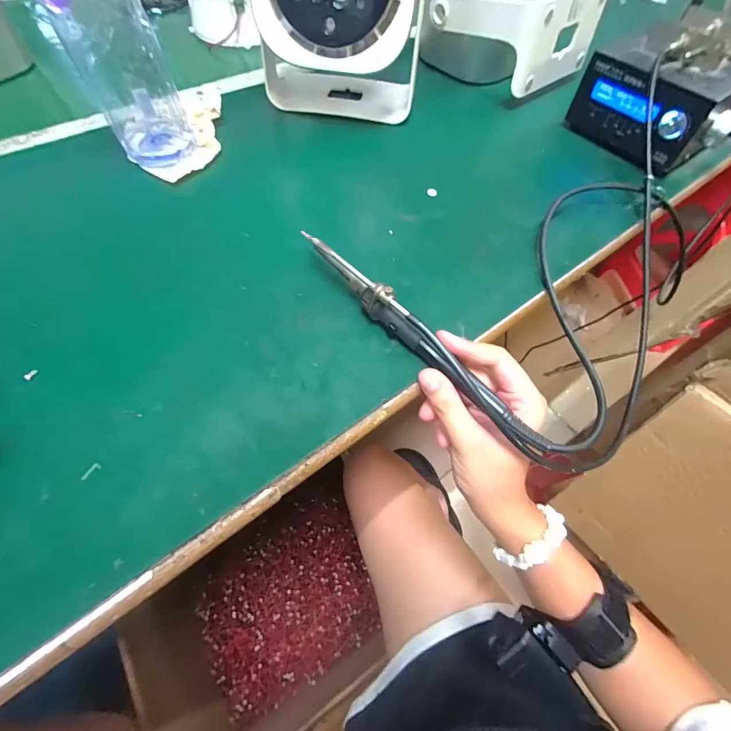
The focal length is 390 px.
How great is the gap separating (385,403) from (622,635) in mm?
212

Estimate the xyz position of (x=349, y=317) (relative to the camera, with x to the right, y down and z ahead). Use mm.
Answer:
(-11, -35, 269)

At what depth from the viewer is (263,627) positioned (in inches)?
29.27

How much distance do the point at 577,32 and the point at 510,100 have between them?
3.76 inches

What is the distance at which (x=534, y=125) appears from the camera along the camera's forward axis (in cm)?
40.9

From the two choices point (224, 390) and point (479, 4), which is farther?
point (479, 4)

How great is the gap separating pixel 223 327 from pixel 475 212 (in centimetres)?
23.0

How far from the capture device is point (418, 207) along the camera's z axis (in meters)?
0.331

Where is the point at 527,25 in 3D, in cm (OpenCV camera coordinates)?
(16.0, -33.6, 35.2)

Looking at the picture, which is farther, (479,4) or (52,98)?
(52,98)

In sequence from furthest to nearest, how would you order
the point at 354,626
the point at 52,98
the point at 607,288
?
the point at 607,288, the point at 354,626, the point at 52,98

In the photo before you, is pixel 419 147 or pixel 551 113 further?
pixel 551 113

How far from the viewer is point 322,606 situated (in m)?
0.742

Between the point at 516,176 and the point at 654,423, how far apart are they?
25.4cm

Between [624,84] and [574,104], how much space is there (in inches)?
1.95

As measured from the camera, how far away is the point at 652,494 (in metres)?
0.353

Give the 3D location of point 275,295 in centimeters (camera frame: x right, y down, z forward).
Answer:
(-6.6, -5.3, 28.1)

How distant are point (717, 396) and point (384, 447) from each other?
0.353 meters

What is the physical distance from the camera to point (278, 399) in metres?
0.239

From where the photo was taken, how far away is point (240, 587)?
76.9cm

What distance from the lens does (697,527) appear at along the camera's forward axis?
13.20 inches

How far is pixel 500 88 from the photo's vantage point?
0.434m

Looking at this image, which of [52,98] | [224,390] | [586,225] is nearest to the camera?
[224,390]
